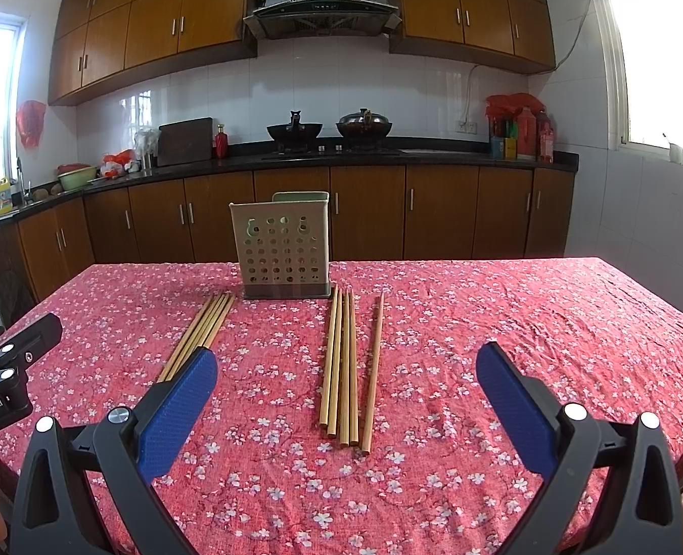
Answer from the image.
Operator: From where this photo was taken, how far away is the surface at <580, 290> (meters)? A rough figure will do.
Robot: Roughly 0.44 m.
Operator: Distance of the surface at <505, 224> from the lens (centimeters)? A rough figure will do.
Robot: Depth: 159 cm.
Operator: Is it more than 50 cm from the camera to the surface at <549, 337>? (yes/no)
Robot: no
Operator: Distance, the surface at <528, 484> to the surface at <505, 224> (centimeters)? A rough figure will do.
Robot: Best guess: 170 cm.
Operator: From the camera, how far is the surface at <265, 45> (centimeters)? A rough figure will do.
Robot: That's 158 cm.
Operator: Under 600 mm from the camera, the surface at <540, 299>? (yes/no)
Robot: yes
